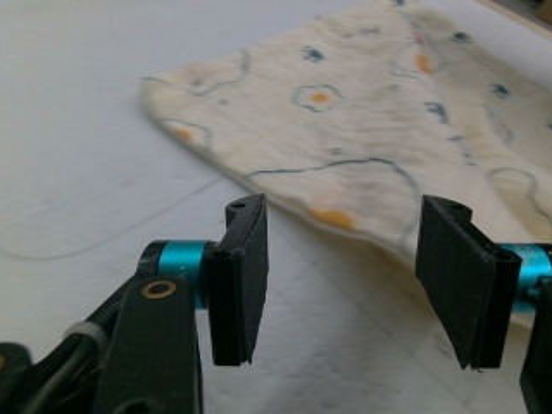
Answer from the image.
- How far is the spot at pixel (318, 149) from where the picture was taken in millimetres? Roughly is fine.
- Approximately 195 mm
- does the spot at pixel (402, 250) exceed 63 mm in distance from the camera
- Yes
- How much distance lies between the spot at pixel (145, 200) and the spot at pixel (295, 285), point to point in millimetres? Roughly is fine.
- Approximately 69 mm
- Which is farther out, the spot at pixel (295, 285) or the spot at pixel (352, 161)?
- The spot at pixel (352, 161)
